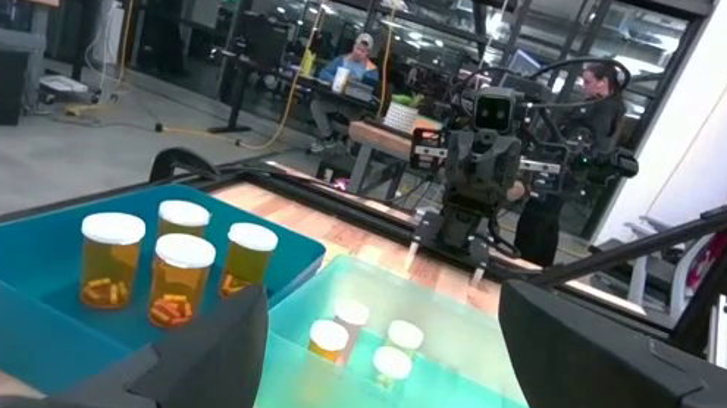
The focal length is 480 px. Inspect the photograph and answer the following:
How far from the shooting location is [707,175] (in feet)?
11.715

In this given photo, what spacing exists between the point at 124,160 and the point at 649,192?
3.700m

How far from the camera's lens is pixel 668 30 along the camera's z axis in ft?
11.889

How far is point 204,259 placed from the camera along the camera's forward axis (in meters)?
0.372

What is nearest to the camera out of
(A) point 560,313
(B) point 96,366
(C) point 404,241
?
(A) point 560,313

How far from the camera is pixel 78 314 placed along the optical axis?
0.358m

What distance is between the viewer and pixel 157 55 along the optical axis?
403.0 centimetres

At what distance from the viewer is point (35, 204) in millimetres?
1959

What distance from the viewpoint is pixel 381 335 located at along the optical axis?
476 millimetres

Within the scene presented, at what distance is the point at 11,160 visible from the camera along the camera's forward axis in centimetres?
226.9

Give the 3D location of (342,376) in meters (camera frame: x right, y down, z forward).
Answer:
(-0.014, 0.110, 0.299)

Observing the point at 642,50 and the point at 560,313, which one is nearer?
the point at 560,313

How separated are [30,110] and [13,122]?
299mm

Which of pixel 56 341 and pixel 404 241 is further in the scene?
pixel 404 241

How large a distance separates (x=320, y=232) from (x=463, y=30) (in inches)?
132.92

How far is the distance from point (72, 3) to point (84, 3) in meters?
0.077

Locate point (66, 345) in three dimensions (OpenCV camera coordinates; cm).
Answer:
(-17.0, 8.1, 25.8)

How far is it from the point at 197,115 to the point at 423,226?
3.484 m

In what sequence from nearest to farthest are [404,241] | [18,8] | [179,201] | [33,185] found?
1. [179,201]
2. [404,241]
3. [33,185]
4. [18,8]

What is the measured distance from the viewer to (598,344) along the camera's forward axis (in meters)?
0.073

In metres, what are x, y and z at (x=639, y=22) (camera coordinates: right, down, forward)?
(2.041, -1.342, 3.662)

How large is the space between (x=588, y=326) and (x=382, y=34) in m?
3.755
